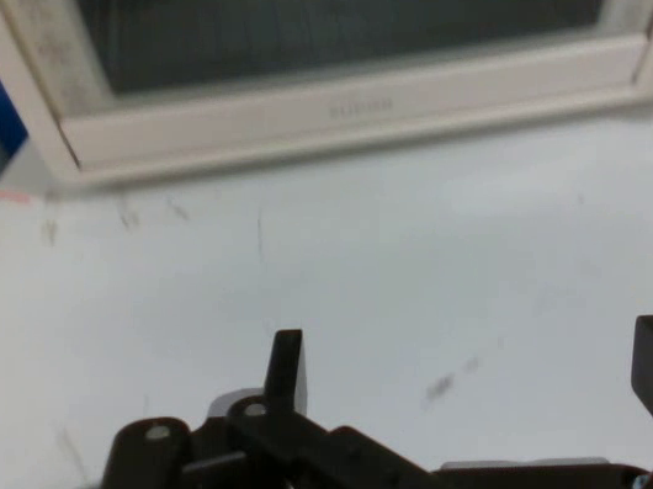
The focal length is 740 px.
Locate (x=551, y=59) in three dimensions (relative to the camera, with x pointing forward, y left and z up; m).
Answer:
(0.541, -0.162, 0.134)

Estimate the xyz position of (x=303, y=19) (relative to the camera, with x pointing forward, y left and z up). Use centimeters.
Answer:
(59.9, 1.8, 17.9)

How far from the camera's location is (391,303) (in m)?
0.489

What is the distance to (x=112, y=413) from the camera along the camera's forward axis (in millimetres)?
455

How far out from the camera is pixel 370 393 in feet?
1.469

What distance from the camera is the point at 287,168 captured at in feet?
1.903

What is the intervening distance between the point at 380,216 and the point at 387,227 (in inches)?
0.48

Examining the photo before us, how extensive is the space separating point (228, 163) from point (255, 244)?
0.235 feet

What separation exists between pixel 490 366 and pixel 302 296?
0.131 meters

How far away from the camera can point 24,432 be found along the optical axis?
0.451m

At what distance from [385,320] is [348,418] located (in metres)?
0.072

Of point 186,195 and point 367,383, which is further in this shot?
point 186,195

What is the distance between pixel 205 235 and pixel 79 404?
146 millimetres

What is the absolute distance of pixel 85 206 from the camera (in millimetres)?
567

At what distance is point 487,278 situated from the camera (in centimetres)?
49.5

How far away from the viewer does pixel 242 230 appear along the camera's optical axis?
0.541 metres

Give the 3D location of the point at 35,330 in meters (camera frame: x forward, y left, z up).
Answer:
(0.498, 0.192, -0.057)

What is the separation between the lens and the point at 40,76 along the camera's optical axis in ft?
1.557

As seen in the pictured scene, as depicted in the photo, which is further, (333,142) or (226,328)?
(333,142)

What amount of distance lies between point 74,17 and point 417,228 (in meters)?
0.258

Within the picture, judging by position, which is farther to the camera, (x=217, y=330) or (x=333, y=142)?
(x=333, y=142)
